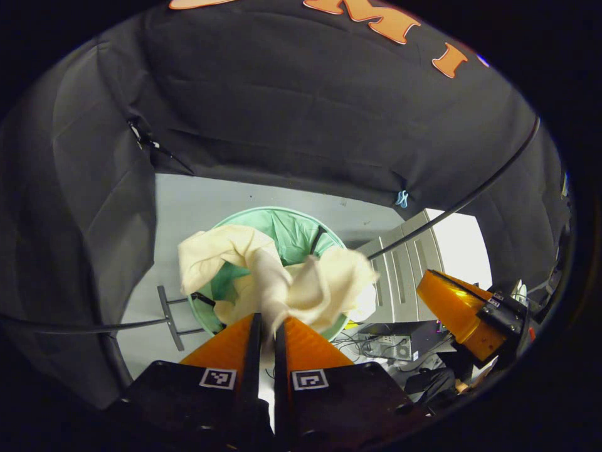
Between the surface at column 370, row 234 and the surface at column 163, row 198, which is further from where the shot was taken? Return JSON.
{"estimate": "surface at column 370, row 234"}

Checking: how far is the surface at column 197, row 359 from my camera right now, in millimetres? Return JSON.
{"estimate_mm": 68}

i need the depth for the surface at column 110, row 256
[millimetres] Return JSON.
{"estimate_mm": 477}

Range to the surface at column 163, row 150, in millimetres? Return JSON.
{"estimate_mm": 664}

